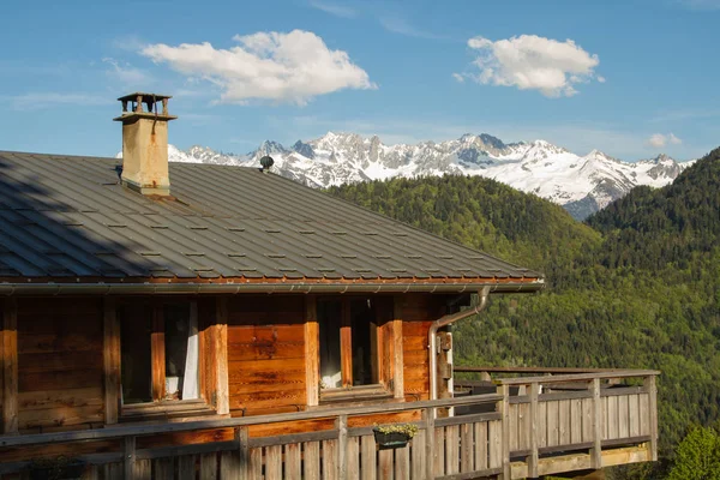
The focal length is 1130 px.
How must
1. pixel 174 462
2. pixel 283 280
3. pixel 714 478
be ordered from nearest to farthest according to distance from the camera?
1. pixel 174 462
2. pixel 283 280
3. pixel 714 478

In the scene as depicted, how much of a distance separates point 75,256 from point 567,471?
749 cm

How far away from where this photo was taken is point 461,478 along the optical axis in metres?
13.6

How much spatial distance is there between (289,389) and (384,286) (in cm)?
178

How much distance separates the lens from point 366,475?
41.2 ft

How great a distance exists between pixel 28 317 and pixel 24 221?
1.55 m

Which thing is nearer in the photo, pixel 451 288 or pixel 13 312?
pixel 13 312

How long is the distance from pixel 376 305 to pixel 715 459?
59.1 m

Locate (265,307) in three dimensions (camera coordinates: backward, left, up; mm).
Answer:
(-14094, 1179, -849)

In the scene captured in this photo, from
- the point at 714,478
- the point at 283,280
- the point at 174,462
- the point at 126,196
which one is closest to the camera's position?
the point at 174,462

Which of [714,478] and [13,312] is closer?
[13,312]

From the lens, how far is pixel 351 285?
13805mm

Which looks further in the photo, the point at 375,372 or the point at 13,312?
the point at 375,372

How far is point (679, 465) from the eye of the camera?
6862cm

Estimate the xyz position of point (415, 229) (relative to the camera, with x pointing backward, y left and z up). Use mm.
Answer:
(-17781, -881, 161)

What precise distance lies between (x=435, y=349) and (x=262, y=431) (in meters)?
3.07

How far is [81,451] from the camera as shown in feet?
40.5

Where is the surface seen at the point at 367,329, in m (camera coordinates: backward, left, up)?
(-15.45, -0.11, -1.23)

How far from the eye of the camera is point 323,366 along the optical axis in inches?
591

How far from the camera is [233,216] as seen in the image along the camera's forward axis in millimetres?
15883

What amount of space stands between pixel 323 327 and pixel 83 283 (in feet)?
14.0

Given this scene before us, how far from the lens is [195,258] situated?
13.2 m

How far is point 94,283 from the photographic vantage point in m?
11.6
